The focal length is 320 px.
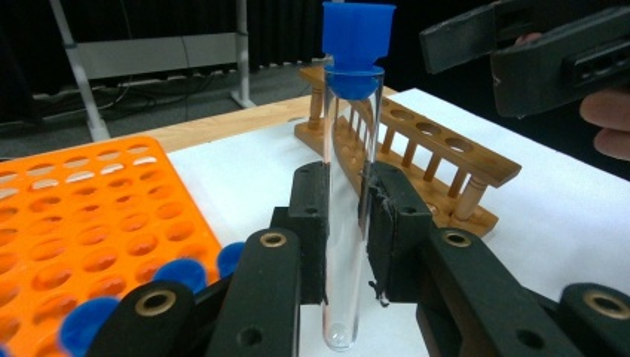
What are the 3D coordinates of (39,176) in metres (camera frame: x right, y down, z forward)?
(-0.202, -0.002, 0.235)

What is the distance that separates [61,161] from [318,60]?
2.625 m

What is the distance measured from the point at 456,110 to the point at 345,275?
51.6 cm

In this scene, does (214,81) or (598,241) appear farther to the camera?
(214,81)

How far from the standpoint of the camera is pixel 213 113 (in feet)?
5.808

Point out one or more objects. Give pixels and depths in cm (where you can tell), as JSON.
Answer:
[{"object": "clear test tube", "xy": [345, 185]}, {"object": "orange rack", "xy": [89, 216], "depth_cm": 21.0}, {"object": "wooden rack", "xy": [439, 156]}]

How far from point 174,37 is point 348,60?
170.5 cm

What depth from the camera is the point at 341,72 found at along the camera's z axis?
66 millimetres

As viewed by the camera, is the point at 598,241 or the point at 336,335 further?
the point at 598,241

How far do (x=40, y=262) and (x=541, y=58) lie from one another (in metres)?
0.251

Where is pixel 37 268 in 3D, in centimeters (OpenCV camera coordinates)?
(-15.1, 4.9, 17.5)

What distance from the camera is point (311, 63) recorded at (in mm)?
2625

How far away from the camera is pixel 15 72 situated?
1.180m

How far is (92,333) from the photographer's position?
0.085 metres

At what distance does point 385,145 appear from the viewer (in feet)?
1.212

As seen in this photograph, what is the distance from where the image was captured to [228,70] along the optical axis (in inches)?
88.09

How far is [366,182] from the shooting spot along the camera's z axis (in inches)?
3.17

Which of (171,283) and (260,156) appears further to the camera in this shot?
(260,156)
